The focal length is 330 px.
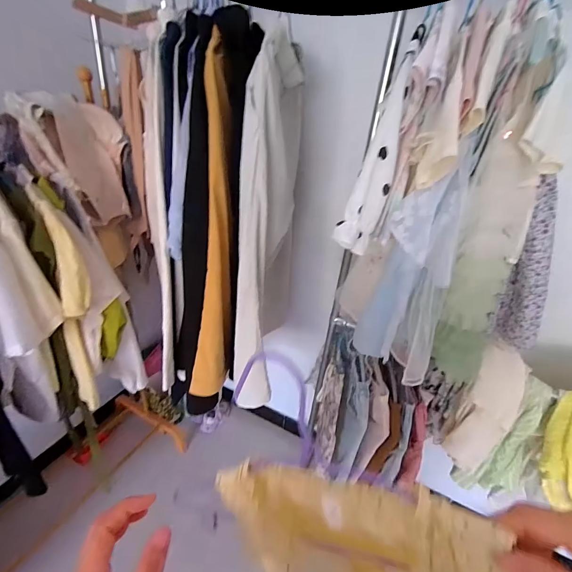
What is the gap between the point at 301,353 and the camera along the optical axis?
1566 millimetres

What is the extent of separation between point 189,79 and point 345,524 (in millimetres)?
770

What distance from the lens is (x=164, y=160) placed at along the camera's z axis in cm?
73.5

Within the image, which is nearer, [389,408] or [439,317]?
[439,317]

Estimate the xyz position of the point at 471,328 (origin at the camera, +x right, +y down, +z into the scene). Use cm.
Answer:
(33.9, 7.7, 59.8)

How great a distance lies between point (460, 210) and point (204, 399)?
0.78 metres

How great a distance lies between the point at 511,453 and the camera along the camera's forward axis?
86.1cm

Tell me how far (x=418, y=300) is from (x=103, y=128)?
34.96 inches

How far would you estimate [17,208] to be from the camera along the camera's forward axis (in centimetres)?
70.5

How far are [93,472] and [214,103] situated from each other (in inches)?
57.62

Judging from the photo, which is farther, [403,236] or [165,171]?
[165,171]

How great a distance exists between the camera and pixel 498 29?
47.7cm

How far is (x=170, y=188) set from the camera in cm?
74.6

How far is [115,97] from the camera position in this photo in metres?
0.95

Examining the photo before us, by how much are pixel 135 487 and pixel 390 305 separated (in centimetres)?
134.7

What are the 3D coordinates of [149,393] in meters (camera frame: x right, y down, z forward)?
(-0.615, 0.484, 1.471)

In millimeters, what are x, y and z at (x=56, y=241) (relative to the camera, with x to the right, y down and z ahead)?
(-504, -97, 718)

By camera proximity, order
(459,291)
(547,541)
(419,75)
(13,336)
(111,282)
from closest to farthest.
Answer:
1. (547,541)
2. (419,75)
3. (459,291)
4. (13,336)
5. (111,282)

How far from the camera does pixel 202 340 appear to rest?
2.773ft

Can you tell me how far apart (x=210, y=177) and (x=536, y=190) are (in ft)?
1.98

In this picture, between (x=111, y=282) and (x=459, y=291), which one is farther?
(x=111, y=282)

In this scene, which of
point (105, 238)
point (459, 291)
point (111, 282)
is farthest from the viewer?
point (105, 238)

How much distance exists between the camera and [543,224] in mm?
560
